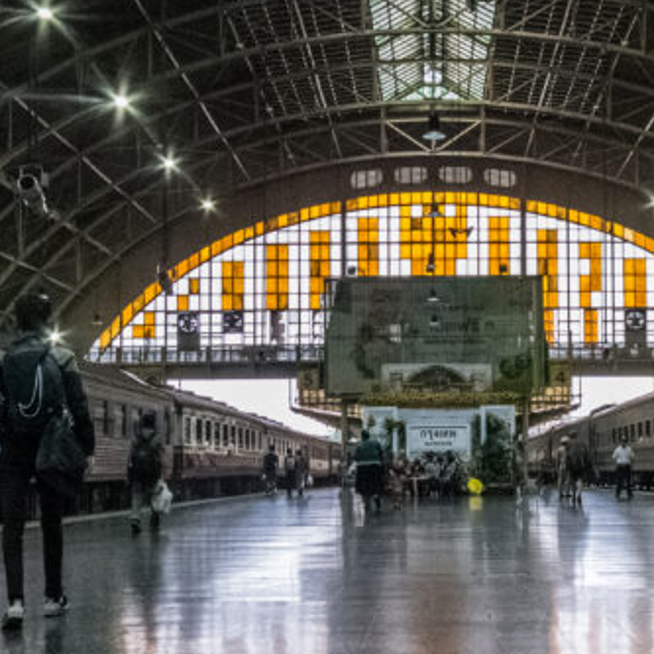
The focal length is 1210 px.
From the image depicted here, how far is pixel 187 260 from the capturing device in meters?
57.0

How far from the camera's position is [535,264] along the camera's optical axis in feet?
185

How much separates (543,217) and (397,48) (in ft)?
46.7

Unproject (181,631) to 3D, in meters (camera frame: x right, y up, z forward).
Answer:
(-0.72, -1.52, 6.10)

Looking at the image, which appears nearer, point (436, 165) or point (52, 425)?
point (52, 425)

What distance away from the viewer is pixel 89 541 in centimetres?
1443

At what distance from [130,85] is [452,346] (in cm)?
1402

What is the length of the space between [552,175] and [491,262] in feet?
16.3

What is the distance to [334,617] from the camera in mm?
6570

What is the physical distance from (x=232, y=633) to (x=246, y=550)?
6400mm

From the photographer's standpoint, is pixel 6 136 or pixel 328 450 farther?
pixel 328 450

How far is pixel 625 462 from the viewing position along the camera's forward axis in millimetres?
29575

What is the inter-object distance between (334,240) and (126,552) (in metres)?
45.5

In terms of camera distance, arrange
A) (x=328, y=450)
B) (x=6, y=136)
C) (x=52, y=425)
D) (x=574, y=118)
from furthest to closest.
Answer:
(x=328, y=450) → (x=574, y=118) → (x=6, y=136) → (x=52, y=425)

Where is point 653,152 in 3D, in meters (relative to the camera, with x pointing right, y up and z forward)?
(13.60, 7.31, 49.72)

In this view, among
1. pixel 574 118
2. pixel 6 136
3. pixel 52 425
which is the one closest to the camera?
pixel 52 425

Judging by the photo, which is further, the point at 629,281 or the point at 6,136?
the point at 629,281

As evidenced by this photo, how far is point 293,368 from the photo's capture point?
55422mm

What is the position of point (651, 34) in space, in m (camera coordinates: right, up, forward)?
(10.59, 9.58, 39.00)

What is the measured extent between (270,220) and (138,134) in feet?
48.1

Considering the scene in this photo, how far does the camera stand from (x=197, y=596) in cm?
785

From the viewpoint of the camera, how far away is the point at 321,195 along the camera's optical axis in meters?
57.3

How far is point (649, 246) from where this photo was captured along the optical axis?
183 ft
